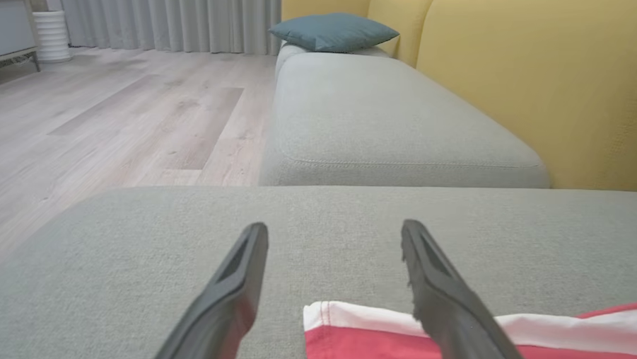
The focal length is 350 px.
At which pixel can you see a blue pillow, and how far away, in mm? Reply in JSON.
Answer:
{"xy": [333, 31], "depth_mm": 1612}

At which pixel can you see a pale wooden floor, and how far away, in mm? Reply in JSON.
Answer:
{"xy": [56, 131], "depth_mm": 1543}

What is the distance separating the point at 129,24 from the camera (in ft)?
11.224

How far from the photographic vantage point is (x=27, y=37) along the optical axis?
2.399m

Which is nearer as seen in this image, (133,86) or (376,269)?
(376,269)

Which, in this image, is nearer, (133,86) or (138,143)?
(138,143)

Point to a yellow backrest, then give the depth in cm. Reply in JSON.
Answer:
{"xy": [587, 73], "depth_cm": 62.6}

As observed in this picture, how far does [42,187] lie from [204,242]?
3.667 ft

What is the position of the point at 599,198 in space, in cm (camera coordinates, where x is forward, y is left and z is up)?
(44.6, -38.4, -2.5)

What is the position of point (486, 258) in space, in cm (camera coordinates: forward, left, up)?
(31.2, -15.7, -7.4)

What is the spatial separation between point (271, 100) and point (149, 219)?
72.13 inches

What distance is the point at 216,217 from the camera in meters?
0.374

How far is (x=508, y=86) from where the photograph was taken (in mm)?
863

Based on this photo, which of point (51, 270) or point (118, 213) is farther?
point (118, 213)

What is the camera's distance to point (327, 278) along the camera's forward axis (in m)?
0.286

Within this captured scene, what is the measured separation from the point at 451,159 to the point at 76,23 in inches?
158.84

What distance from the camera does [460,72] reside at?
44.74 inches

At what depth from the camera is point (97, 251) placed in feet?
1.058

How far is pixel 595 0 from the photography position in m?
0.640

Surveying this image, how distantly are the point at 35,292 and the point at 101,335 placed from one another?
90mm
